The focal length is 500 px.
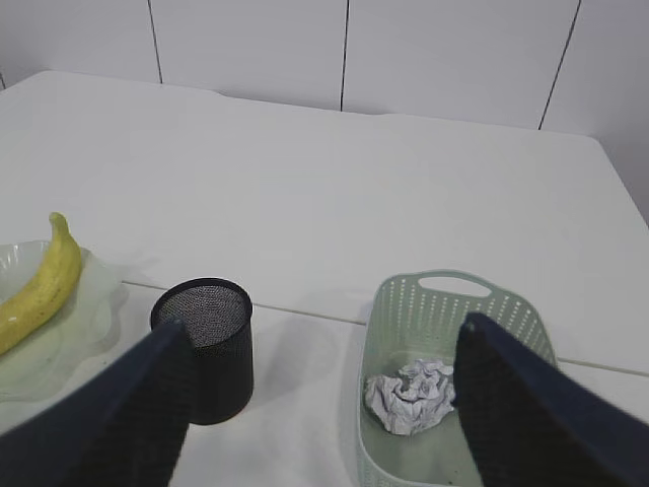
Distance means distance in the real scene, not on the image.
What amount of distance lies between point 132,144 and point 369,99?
465 millimetres

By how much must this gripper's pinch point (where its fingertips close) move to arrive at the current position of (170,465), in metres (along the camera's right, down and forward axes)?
(-0.031, 0.024, -0.018)

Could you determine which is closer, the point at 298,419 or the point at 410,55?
the point at 298,419

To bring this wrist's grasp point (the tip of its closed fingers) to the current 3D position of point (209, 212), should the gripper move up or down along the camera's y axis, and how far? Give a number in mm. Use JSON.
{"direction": "up", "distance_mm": 41}

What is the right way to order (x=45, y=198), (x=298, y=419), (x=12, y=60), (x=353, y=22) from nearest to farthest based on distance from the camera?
(x=298, y=419) < (x=45, y=198) < (x=353, y=22) < (x=12, y=60)

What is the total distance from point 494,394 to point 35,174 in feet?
2.828

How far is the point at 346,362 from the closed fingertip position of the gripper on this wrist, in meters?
0.408

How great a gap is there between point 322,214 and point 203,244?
176 mm

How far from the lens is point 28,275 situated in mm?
558

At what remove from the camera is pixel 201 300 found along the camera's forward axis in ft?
1.494

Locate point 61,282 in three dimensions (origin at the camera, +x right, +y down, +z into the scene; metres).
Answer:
(-0.279, 0.062, 0.530)

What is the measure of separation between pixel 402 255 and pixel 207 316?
0.958 feet

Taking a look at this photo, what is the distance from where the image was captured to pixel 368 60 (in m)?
0.970

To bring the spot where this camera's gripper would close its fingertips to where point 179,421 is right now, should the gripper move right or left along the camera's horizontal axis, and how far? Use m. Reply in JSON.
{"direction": "left", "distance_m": 0.030}

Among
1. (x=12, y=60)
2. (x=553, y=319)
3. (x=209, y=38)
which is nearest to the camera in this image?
(x=553, y=319)

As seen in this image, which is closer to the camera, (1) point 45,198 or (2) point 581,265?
(2) point 581,265

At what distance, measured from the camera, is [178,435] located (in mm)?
108

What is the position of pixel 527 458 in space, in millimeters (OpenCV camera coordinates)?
(34, 39, 83)

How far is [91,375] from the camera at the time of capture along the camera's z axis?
0.489 meters

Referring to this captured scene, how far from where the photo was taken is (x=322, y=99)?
1.042 meters

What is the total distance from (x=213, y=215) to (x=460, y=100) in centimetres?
54.8

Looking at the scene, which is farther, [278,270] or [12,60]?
[12,60]

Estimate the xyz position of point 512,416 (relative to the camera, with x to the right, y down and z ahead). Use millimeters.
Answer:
(33, 34, 89)

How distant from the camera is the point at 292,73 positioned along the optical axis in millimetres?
1023

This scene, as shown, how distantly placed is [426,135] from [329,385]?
1.962 ft

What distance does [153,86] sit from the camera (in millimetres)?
1110

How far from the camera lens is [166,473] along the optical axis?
102 mm
